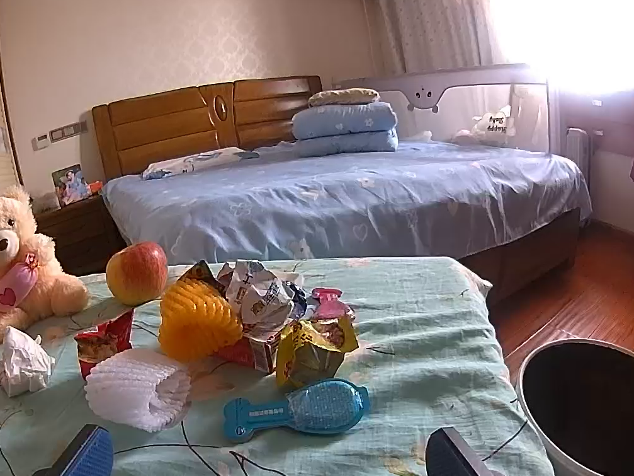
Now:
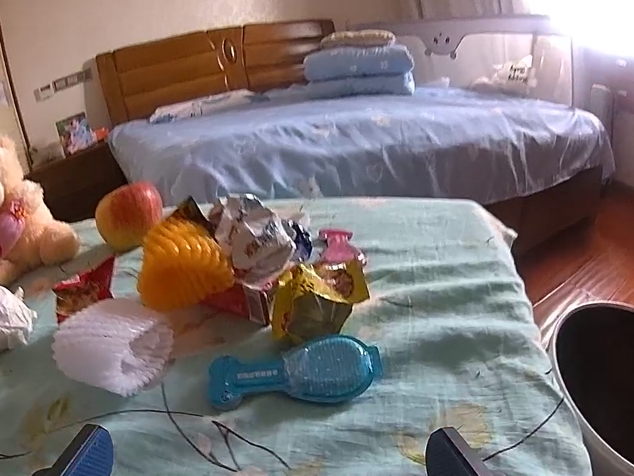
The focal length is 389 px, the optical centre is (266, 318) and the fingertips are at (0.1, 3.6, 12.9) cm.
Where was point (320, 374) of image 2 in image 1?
[319, 410]
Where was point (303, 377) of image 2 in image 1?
[305, 413]
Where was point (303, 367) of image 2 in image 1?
[304, 406]
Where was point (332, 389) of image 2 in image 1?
[329, 423]
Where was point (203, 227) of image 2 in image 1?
[214, 287]
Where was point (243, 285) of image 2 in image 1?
[249, 338]
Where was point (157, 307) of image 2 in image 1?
[177, 357]
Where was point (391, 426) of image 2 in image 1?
[379, 450]
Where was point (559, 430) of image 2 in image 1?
[522, 447]
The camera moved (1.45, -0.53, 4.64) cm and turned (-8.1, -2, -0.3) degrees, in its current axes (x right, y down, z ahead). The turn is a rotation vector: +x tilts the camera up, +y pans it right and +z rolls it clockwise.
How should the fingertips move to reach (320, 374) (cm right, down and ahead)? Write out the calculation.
Match in image 1: (319, 410)
Lens distortion: too large to triangulate
Depth ≈ 21.8 cm
Right of the camera = (x - centre x) * depth / focal length = (320 - 266) * 21.8 / 389 = 3.0 cm
Down from the camera = (y - centre y) * depth / focal length = (374 - 318) * 21.8 / 389 = 3.1 cm
Offset = (right, down, depth) - fingertips = (3.0, 3.1, 21.8) - (0.1, 3.6, 12.9) = (2.9, -0.5, 8.9) cm
Between the fingers? no
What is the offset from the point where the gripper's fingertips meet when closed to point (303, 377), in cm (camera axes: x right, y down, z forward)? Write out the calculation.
Match in image 1: (305, 413)
Lens distortion: too large to triangulate
Depth ≈ 22.0 cm
Right of the camera = (x - centre x) * depth / focal length = (303 - 266) * 22.0 / 389 = 2.1 cm
Down from the camera = (y - centre y) * depth / focal length = (377 - 318) * 22.0 / 389 = 3.3 cm
Offset = (right, down, depth) - fingertips = (2.1, 3.3, 22.0) - (0.1, 3.6, 12.9) = (2.0, -0.3, 9.1) cm
Between the fingers? no
